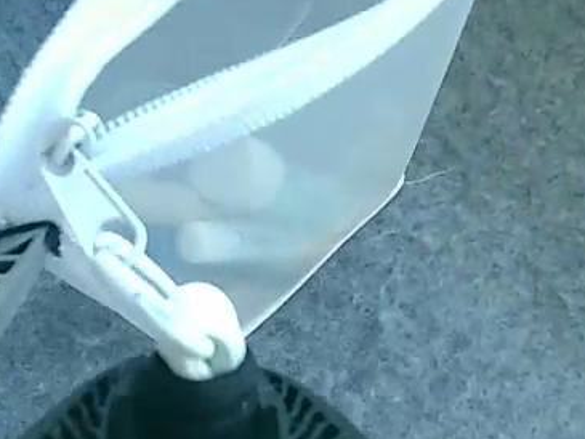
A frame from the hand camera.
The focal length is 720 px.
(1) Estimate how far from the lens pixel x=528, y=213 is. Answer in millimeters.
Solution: 342 mm
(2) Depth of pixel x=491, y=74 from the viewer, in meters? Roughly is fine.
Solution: 0.35 m
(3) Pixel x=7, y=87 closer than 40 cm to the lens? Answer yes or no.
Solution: Yes
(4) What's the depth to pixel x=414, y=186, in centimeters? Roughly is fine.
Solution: 34 cm
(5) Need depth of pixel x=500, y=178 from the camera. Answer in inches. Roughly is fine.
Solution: 14 in
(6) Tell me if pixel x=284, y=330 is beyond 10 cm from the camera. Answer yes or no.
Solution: Yes
